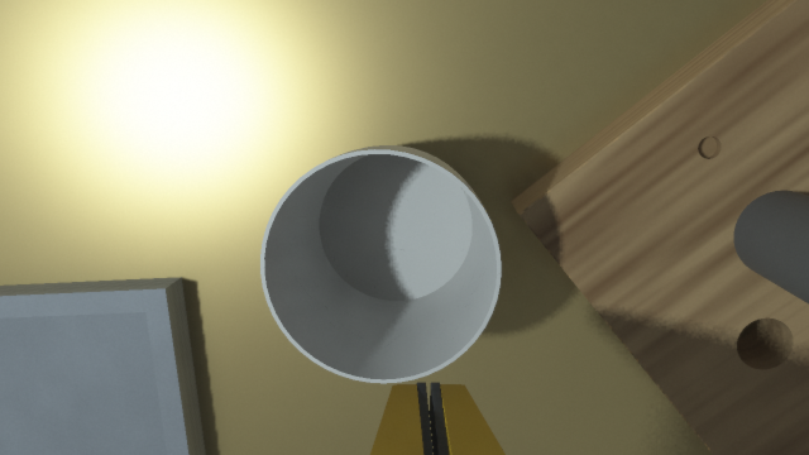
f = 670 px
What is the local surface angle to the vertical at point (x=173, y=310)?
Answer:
roughly 2°
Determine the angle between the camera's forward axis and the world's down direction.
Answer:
roughly 12°
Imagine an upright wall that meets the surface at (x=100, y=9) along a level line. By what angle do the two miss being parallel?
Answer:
roughly 90°
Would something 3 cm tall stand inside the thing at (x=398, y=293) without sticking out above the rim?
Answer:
yes
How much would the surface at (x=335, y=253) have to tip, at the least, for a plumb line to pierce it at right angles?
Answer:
roughly 0°
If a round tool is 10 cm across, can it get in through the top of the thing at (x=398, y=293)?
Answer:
no
